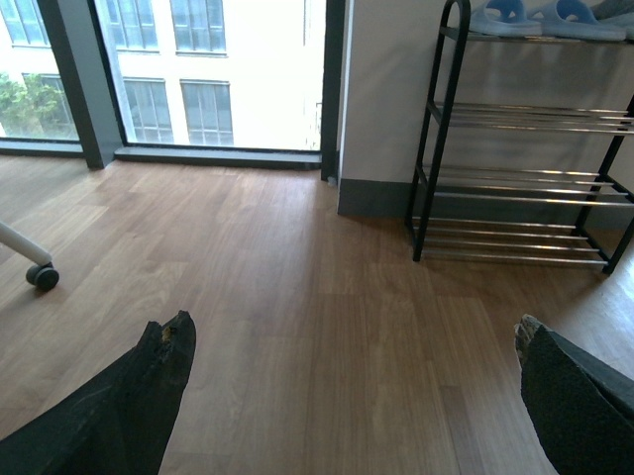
> Need the closer of the surface at (204, 414) and the surface at (358, 301) to the camera.
The surface at (204, 414).
> Need the closer of the surface at (484, 411) and the surface at (142, 210) to the camera.
The surface at (484, 411).
> Need the closer of the surface at (382, 273) and the surface at (388, 460) to the camera.
The surface at (388, 460).
> Range to the surface at (373, 397) (centimeters)?
66.6 cm.
> Roughly how far is the surface at (484, 411) from the surface at (204, 414) in the actual scene (centimeters)?
45.7 cm.
> If I drew a straight line from the surface at (388, 460) to the surface at (358, 301), how long would it be (centimeters)?
34.3 cm.
